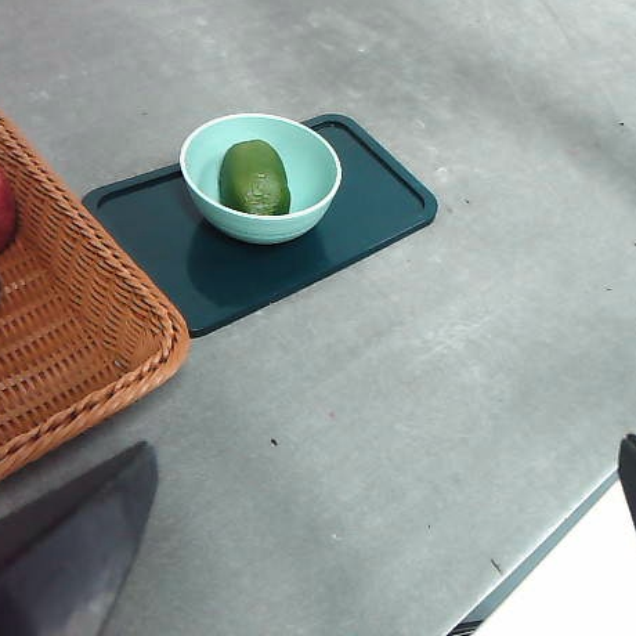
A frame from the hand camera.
Compared with the avocado, which side is the wicker basket at <80, 338> on in the image, left or right?
Answer: left
Answer down or up: on screen, which way is the avocado from the wicker basket at <80, 338>?
Answer: up
